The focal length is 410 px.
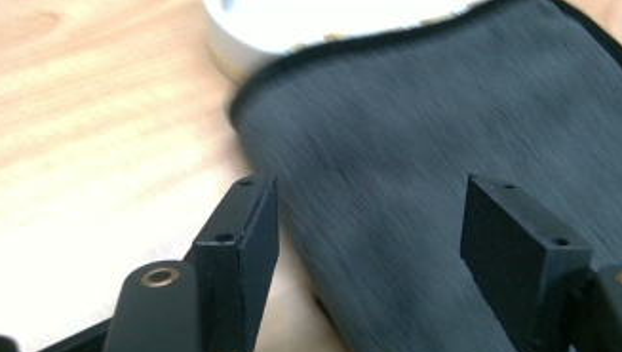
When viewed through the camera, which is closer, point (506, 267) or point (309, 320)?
point (506, 267)

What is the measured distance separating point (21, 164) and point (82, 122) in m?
0.024

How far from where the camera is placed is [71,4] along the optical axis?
0.184 meters

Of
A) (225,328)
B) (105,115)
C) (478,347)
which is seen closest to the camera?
(225,328)

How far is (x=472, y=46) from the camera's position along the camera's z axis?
178 millimetres

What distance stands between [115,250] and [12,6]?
123mm

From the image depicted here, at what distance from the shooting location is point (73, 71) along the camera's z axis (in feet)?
0.543

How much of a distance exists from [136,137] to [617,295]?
148mm

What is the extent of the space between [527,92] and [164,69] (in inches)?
6.02

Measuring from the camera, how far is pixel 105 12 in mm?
184

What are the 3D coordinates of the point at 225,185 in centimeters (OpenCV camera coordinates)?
(-3.0, 0.3, 14.8)

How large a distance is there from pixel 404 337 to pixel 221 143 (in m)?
0.093

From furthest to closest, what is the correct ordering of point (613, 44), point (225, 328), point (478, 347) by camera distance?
point (613, 44) → point (478, 347) → point (225, 328)

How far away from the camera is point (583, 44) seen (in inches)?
7.29

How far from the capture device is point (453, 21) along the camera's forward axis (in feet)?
0.593

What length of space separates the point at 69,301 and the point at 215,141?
7.0 cm

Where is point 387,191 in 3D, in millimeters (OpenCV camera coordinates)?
(26, 5, 142)

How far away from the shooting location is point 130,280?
0.066m

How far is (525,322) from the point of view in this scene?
0.071 metres

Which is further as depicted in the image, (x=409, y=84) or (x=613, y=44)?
(x=613, y=44)

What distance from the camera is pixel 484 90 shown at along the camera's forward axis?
0.170m

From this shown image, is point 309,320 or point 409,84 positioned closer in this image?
point 309,320

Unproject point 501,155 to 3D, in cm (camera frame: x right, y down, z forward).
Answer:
(7.5, -0.8, 15.9)
